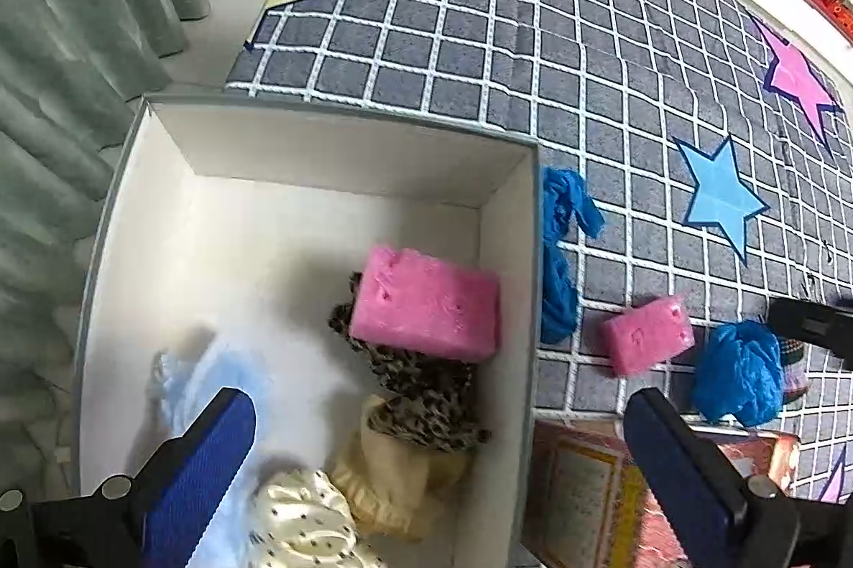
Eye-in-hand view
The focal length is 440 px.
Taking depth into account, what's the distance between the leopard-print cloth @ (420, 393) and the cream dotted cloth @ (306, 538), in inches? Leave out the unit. 3.9
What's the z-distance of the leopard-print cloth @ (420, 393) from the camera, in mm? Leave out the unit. 232
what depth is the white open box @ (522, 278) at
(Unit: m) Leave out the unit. 0.206
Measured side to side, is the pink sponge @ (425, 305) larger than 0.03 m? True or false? True.
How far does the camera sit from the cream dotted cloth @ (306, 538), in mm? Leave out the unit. 173
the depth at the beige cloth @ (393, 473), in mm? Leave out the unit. 213
